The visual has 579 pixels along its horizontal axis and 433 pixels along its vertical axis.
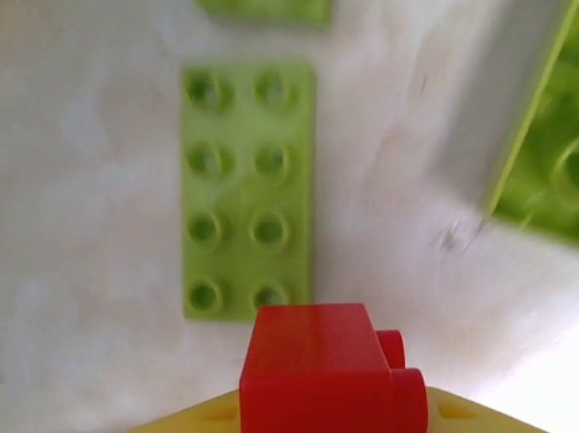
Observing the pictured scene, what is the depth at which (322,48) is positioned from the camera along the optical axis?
0.423ft

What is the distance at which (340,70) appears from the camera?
128mm

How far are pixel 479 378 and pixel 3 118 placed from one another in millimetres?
145

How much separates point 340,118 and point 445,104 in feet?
0.084

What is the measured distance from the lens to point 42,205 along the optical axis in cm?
15.1

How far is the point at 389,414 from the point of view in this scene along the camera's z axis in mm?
63

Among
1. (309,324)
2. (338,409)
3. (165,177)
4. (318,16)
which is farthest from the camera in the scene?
(165,177)

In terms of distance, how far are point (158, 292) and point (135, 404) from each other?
0.033 m

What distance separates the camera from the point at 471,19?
0.120 m

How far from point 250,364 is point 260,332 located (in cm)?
1.4

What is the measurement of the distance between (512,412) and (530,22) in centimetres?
9.4

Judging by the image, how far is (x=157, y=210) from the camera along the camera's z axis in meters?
0.143

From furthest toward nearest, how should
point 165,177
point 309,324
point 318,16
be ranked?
point 165,177 > point 318,16 > point 309,324

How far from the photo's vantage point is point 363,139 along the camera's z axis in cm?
12.8

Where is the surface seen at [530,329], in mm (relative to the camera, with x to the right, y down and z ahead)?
(58, 27, 122)

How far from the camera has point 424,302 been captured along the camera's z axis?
128 mm

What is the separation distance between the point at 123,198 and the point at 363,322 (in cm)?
8.6

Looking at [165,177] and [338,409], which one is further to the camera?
[165,177]

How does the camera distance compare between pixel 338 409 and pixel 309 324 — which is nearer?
pixel 338 409

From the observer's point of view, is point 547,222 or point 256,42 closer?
point 547,222

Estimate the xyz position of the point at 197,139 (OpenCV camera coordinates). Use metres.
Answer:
(-0.022, -0.018, 0.128)

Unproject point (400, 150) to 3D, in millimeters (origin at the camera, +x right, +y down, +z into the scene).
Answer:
(27, -16, 126)

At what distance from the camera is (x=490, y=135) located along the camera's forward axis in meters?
0.121
